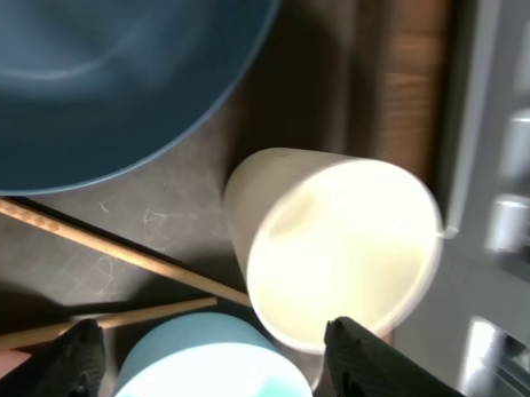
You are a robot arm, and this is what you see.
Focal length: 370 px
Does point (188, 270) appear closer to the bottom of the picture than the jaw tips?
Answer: no
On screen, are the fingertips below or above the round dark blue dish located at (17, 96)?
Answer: below
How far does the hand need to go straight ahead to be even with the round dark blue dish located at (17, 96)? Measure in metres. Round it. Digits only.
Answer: 0.10
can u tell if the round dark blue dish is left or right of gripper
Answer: left
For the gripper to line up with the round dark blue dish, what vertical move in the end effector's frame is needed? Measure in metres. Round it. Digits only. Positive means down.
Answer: -0.04
